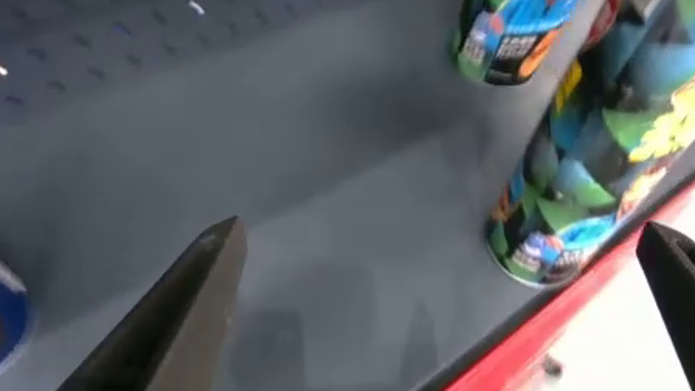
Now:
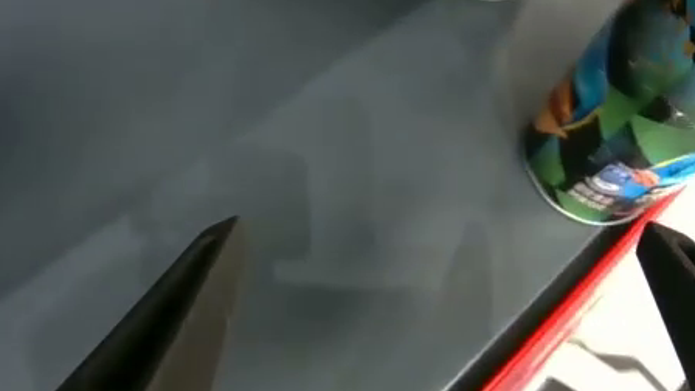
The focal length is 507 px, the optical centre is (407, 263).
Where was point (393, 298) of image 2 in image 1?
[385, 317]
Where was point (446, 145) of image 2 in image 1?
[431, 225]
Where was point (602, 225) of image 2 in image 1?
[539, 286]
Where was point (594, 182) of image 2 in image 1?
[525, 247]
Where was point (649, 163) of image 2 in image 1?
[554, 230]
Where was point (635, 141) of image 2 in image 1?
[542, 216]
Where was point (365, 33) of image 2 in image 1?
[384, 155]
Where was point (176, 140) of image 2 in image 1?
[255, 206]
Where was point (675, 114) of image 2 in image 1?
[558, 195]
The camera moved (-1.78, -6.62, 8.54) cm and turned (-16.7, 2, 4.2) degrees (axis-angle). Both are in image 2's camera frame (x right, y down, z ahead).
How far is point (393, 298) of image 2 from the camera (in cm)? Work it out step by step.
Same point in image 1: (385, 317)
Lens distortion: small
Corrected for the turn = (385, 317) rotated by (16.7, -2, -4.2) degrees = (365, 170)
Shift in y = 170 - 298 = -128 px
Pixels from centre = 170 - 263 = -93 px
Depth = (focal length * move down - pixels from centre * move ahead) / shift = (507 * (-6.62) - (-93) * 8.54) / (-128) = (-3356.34 - (-794.22)) / (-128) = -2562.12 / (-128) = 20.0 cm
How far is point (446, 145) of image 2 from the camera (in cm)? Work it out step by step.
Same point in image 1: (431, 225)
Lens distortion: small
Corrected for the turn = (431, 225) rotated by (16.7, -2, -4.2) degrees = (405, 68)
Shift in y = 68 - 145 = -77 px
Pixels from centre = 68 - 263 = -195 px
Depth = (focal length * move down - pixels from centre * move ahead) / shift = (507 * (-6.62) - (-195) * 8.54) / (-77) = (-3356.34 - (-1665.3)) / (-77) = -1691.04 / (-77) = 22.0 cm
